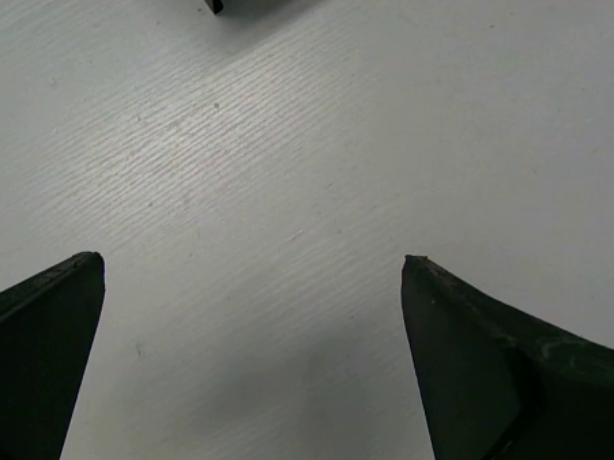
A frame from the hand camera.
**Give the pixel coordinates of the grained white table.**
251,120

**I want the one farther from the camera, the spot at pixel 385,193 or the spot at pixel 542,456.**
The spot at pixel 385,193, I'd say.

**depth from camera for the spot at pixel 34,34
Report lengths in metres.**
Maybe 0.276 meters.

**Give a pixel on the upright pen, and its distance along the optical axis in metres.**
The camera can't see the upright pen from here.

